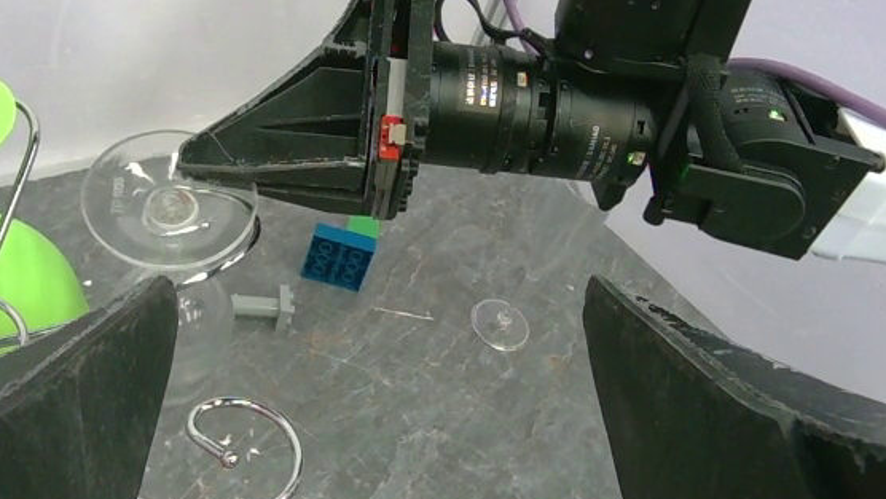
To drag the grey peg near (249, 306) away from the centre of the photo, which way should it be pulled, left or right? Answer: left
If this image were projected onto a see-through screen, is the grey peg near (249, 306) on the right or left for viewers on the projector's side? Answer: left
